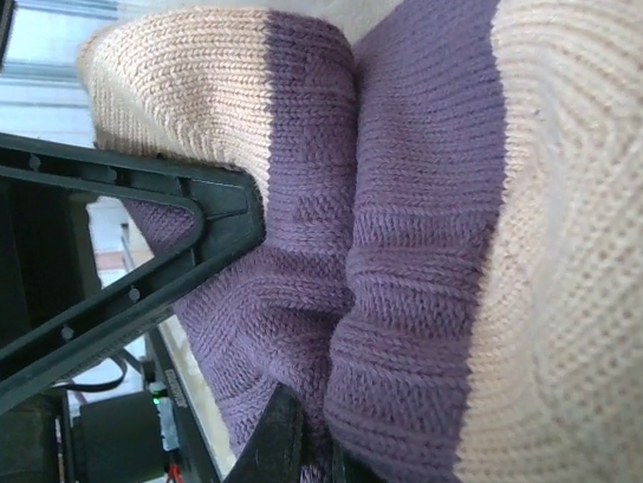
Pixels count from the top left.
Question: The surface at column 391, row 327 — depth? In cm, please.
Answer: The surface at column 391, row 327 has a depth from the camera of 7.1 centimetres.

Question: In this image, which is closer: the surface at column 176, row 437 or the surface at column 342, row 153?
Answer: Checking the surface at column 176, row 437 against the surface at column 342, row 153, the one with less depth is the surface at column 342, row 153.

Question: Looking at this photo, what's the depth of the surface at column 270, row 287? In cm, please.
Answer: In camera coordinates, the surface at column 270, row 287 has a depth of 9.5 centimetres.

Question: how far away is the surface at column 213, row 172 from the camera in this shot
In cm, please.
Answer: Looking through the camera, the surface at column 213, row 172 is about 9.9 centimetres away.

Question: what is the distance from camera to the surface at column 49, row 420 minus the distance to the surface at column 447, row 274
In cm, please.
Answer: Behind the surface at column 447, row 274, at a greater camera distance, sits the surface at column 49, row 420, by 21.7 centimetres.

